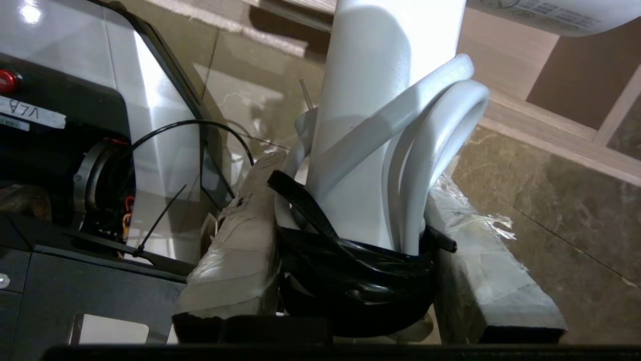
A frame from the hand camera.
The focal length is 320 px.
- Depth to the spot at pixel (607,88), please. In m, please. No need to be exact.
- approximately 0.33m
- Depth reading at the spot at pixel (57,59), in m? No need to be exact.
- approximately 0.39m
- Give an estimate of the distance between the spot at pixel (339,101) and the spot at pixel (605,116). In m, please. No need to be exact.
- approximately 0.37m
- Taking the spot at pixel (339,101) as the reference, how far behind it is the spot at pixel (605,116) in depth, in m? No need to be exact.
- approximately 0.23m
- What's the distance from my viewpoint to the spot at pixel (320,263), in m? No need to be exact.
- approximately 0.09m
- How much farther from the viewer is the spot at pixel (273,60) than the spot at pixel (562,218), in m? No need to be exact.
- approximately 0.16m
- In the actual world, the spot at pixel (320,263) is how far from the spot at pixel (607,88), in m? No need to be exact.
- approximately 0.40m
